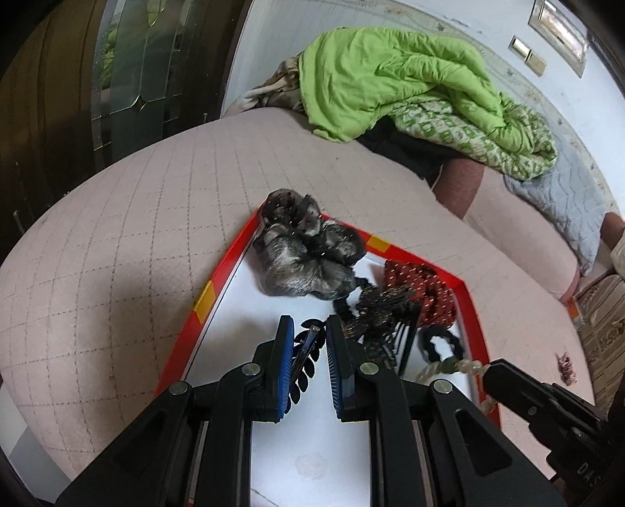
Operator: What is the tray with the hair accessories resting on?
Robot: The tray is resting on the quilted bed.
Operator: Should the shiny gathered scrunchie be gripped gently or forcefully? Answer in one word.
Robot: Gently
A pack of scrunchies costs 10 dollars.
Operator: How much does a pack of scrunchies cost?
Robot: 10 dollars
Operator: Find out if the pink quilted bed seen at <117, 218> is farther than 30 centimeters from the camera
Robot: No.
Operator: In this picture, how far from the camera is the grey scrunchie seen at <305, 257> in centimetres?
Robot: 17.8
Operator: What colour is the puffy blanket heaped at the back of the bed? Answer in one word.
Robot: Green
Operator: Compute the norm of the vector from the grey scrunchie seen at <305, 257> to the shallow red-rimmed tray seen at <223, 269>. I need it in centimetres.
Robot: 6.1
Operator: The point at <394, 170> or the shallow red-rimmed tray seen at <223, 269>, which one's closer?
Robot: shallow red-rimmed tray seen at <223, 269>
